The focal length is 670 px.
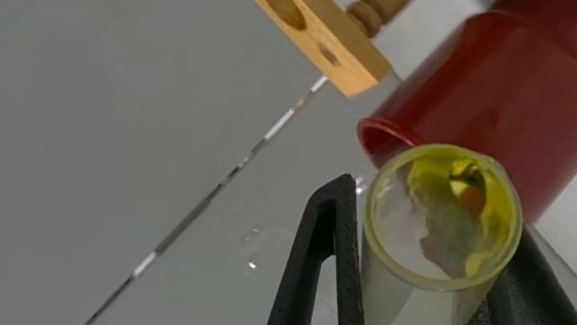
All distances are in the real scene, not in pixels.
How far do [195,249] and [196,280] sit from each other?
2.0cm

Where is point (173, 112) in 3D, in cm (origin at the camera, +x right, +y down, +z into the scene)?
(-7.1, -3.0, 43.3)

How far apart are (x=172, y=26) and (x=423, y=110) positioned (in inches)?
9.26

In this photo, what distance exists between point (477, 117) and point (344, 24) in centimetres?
5.9

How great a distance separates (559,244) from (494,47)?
27.3cm

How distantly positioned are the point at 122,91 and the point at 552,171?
0.28m

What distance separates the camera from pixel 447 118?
237 millimetres

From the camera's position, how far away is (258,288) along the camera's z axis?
1.459 ft

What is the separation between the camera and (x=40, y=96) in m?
0.42

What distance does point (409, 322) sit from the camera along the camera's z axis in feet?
0.35

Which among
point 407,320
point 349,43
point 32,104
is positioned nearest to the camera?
point 407,320

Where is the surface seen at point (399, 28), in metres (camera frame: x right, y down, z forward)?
(0.067, -0.079, 0.397)

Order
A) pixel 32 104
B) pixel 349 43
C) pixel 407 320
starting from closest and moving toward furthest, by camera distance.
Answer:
pixel 407 320 < pixel 349 43 < pixel 32 104

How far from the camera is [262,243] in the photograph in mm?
445

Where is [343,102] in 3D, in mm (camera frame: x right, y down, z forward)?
(38, -40, 453)

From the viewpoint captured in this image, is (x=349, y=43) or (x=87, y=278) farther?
(x=87, y=278)

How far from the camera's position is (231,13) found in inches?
17.31

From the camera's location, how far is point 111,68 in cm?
42.6

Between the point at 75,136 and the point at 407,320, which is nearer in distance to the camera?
the point at 407,320

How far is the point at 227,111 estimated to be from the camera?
1.442ft

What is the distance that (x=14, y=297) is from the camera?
418 millimetres

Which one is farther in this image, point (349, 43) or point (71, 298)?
point (71, 298)

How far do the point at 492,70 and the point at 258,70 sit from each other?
0.22 m
